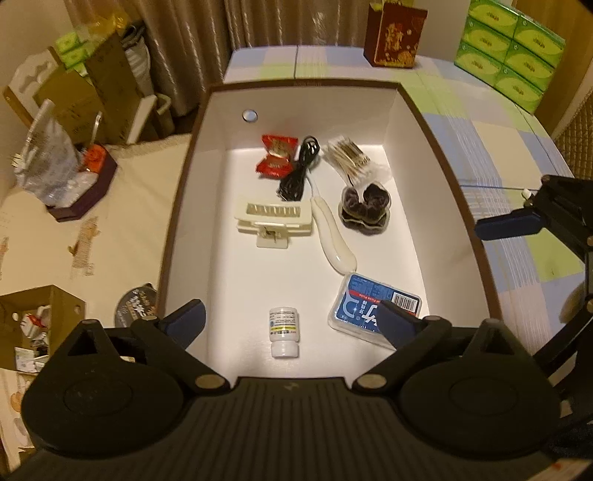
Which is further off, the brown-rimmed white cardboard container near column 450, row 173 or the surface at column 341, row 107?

the surface at column 341, row 107

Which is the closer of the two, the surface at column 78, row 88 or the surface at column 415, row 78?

the surface at column 415, row 78

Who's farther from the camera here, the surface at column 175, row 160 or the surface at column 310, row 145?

the surface at column 175, row 160

